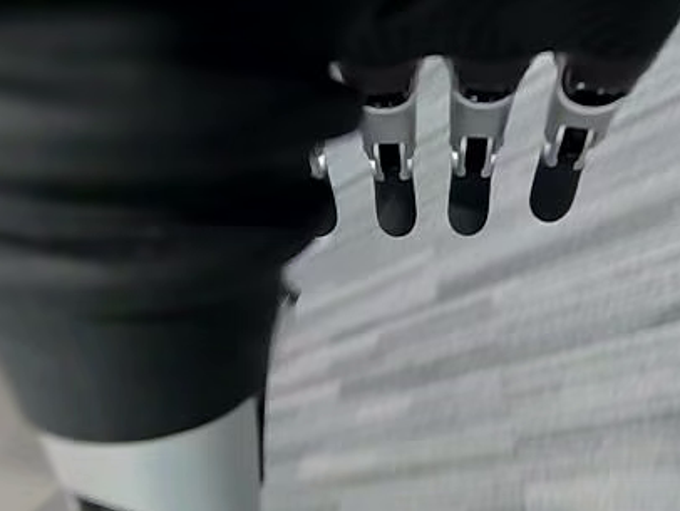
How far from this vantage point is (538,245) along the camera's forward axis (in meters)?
0.680

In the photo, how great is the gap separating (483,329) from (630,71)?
63.4 centimetres

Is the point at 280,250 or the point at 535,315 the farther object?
the point at 535,315

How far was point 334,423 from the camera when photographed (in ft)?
2.681

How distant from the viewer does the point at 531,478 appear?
1.947ft

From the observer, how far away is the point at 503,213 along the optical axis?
0.729 metres

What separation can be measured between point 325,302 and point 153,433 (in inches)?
33.30

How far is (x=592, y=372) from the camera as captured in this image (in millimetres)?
587

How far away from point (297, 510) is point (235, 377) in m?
0.856

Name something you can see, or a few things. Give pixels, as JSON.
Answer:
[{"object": "floor", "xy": [664, 406]}]

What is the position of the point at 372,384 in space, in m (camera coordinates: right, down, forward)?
(0.050, 0.197, 0.789)

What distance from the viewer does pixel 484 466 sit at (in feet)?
2.084

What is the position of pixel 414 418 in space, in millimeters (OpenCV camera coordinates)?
(106, 231, 723)

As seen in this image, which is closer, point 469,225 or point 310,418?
point 469,225

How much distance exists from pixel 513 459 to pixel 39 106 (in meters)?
0.670

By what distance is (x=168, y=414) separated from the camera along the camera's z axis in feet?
0.184

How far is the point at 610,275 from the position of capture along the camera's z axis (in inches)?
23.99

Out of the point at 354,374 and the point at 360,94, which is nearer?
the point at 360,94
